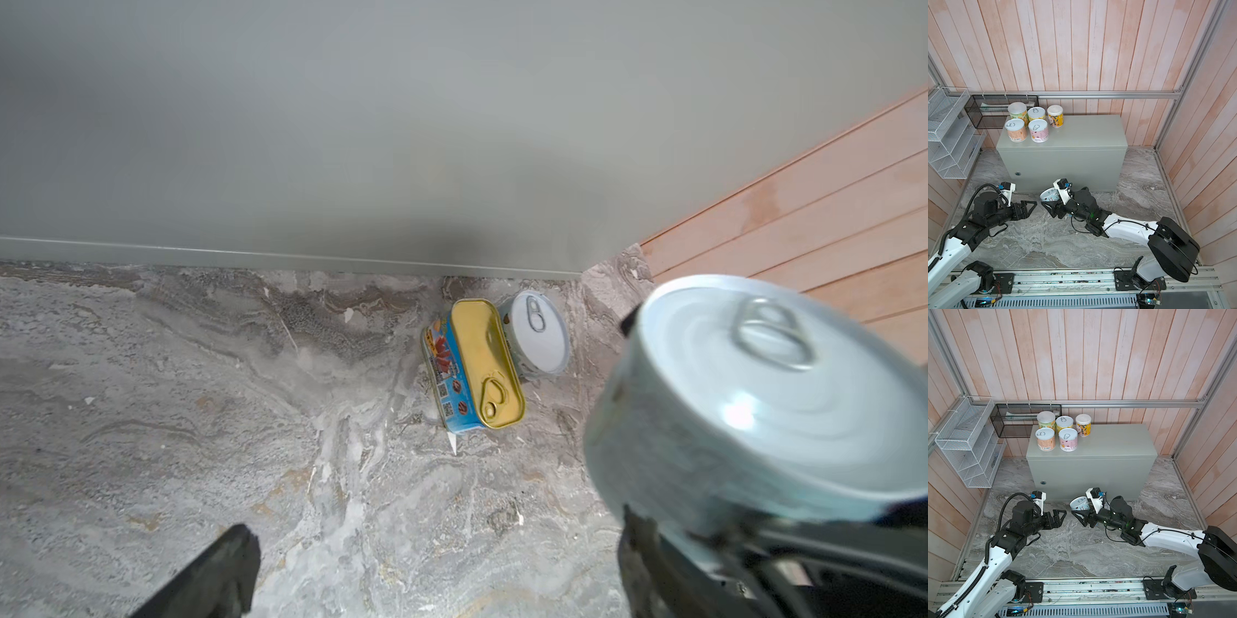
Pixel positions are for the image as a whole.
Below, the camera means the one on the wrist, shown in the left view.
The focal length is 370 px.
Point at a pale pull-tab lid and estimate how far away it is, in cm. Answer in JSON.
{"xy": [537, 334], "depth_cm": 33.2}
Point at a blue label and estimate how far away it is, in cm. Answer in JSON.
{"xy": [474, 365], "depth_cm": 29.2}
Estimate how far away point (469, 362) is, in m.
0.289
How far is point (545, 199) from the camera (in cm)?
28.6
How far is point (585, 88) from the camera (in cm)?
18.9
